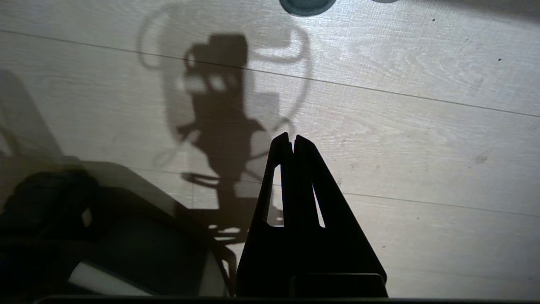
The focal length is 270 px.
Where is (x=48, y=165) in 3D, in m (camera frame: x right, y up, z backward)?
(-0.375, -0.023, -0.452)

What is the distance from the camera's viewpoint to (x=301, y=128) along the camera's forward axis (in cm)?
42.6

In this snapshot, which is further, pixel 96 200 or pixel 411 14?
pixel 96 200

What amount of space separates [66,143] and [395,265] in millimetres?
681

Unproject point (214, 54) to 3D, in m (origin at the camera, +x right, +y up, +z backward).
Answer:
(-0.078, 0.132, -0.367)

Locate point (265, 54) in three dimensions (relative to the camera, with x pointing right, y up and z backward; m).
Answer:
(-0.008, 0.132, -0.368)

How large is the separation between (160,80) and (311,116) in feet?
0.741

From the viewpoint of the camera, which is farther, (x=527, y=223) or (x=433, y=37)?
(x=527, y=223)

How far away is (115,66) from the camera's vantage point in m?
0.372

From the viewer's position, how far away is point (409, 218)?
1.738ft

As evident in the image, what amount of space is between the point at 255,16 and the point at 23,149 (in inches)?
16.71

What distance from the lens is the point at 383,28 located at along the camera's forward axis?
35.3cm

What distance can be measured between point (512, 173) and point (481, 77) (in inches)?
8.37

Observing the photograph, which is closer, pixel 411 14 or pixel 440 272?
pixel 411 14

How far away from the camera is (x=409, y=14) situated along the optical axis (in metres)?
0.345

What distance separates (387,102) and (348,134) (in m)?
0.073

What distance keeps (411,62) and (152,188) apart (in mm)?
460

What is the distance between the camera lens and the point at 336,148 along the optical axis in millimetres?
446

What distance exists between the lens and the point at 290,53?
368mm

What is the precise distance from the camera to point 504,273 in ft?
2.047

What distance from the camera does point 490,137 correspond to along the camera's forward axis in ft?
1.443
